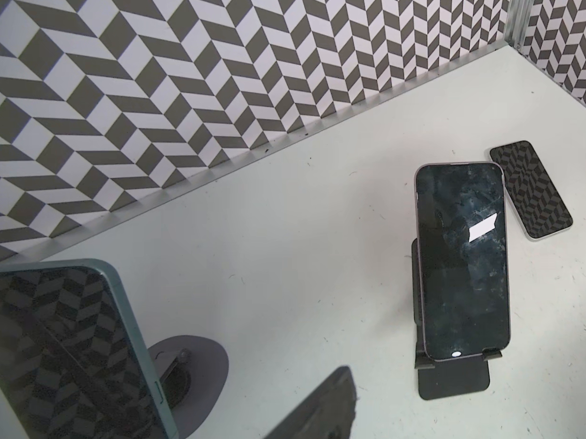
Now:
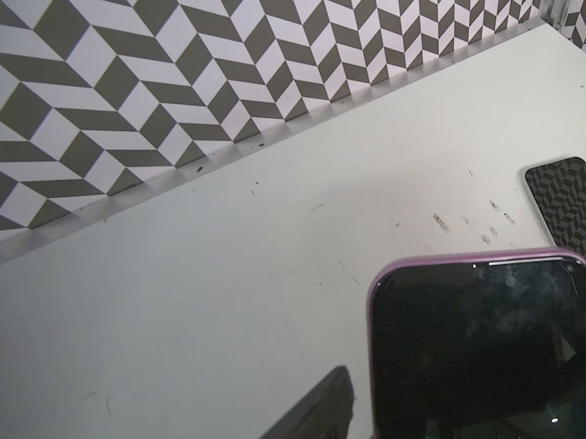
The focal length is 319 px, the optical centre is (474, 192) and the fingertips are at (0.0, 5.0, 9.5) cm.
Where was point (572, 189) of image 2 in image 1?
[521, 161]
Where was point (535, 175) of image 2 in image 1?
[497, 152]
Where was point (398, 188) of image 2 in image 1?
[405, 161]
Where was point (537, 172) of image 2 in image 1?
[498, 150]
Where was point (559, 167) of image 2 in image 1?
[514, 146]
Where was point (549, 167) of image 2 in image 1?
[506, 147]
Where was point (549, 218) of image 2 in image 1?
[506, 178]
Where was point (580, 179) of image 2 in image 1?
[528, 154]
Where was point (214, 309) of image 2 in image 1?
[294, 232]
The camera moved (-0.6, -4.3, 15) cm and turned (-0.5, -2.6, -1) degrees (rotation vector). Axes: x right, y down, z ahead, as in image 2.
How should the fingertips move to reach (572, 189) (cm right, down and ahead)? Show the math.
In image 1: (521, 161)
Lens distortion: small
Without the rotation = (521, 161) rotated by (0.5, 2.6, 1) degrees = (537, 159)
Parallax in x = 537 - 572 = -35 px
Pixels from centre = 537 - 474 = 63 px
Depth = (focal length · move right - pixels from centre · move ahead) / parallax = (319 · (-0.6) - 63 · 15) / (-35) = (-191.4 - 945) / (-35) = -1136.4 / (-35) = 32.5 cm
Right of the camera = (x - centre x) · depth / focal length = (572 - 474) · 32.5 / 319 = 10.0 cm
Down from the camera = (y - centre y) · depth / focal length = (189 - 192) · 32.5 / 319 = -0.3 cm
Offset = (right, down, depth) - fingertips = (10.0, -0.3, 32.5) - (0.0, 5.0, 9.5) = (10.0, -5.3, 23.0) cm
Between the fingers? no
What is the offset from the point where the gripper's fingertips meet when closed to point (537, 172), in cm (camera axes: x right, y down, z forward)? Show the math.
In image 1: (498, 150)
Lens distortion: small
Without the rotation = (498, 150) rotated by (0.5, 2.6, 1) degrees = (513, 148)
Parallax in x = 513 - 537 = -24 px
Pixels from centre = 513 - 474 = 39 px
Depth = (focal length · move right - pixels from centre · move ahead) / parallax = (319 · (-0.6) - 39 · 15) / (-24) = (-191.4 - 585) / (-24) = -776.4 / (-24) = 32.4 cm
Right of the camera ≈ 6.5 cm
Down from the camera ≈ -1.9 cm
Offset = (right, down, depth) - fingertips = (6.5, -1.9, 32.4) - (0.0, 5.0, 9.5) = (6.5, -6.9, 22.9) cm
Between the fingers? no
